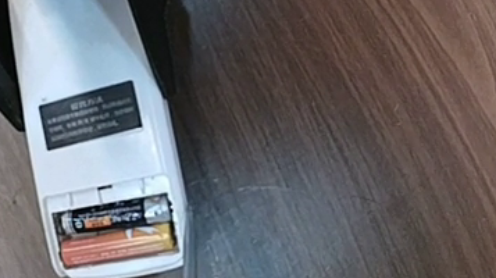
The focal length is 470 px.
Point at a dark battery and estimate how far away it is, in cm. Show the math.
Pixel: (147, 210)
Edge pixels: (57, 226), (170, 207)
Size in the image = sqrt((170 - 57)^2 + (226 - 207)^2) = 115 px
True size: about 4.2 cm
Depth = focal length * true size / size in the image = 470 * 4.2 / 115 = 17.2 cm
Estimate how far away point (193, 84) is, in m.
0.205
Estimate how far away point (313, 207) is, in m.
0.198
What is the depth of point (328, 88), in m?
0.208
